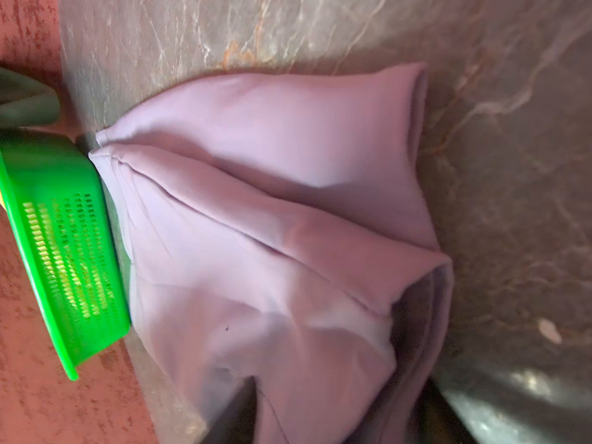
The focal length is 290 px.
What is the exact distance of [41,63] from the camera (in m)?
0.507

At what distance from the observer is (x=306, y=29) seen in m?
0.106

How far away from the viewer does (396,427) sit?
0.275ft

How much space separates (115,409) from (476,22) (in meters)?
0.913

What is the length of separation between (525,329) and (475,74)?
64 mm

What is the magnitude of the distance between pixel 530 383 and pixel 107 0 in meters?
0.355

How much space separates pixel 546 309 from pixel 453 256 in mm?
25

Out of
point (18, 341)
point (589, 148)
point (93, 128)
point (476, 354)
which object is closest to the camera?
point (589, 148)

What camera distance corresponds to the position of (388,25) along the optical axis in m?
0.082

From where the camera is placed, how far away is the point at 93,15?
0.991 ft

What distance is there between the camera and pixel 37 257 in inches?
16.62

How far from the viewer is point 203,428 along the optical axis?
0.363 m

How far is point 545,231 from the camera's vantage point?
0.204 ft

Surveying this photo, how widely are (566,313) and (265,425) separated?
11.2cm

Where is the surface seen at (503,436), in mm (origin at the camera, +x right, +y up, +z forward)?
(64, -62, 80)

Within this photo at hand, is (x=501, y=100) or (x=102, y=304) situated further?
(x=102, y=304)

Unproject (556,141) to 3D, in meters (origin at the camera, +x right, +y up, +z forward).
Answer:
(0.058, 0.017, 0.058)

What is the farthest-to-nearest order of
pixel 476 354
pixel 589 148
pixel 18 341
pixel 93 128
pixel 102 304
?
1. pixel 18 341
2. pixel 102 304
3. pixel 93 128
4. pixel 476 354
5. pixel 589 148

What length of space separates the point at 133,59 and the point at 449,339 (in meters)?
0.283

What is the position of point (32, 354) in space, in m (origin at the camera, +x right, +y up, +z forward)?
(-0.553, -0.266, 0.690)

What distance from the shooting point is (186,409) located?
0.407m

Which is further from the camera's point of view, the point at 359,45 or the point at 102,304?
the point at 102,304

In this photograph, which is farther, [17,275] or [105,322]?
[17,275]
